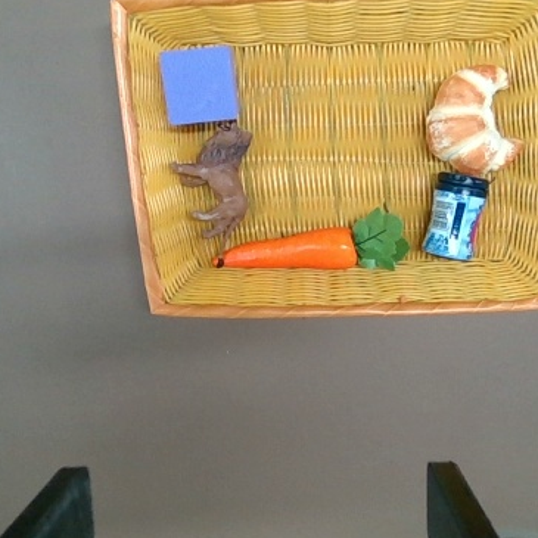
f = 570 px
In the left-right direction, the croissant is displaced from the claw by 162 millimetres right.
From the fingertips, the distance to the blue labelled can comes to 409 millimetres.
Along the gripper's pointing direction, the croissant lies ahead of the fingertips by 361 millimetres.
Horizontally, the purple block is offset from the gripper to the left.
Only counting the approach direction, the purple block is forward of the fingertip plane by 343 millimetres.
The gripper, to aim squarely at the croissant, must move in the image up.
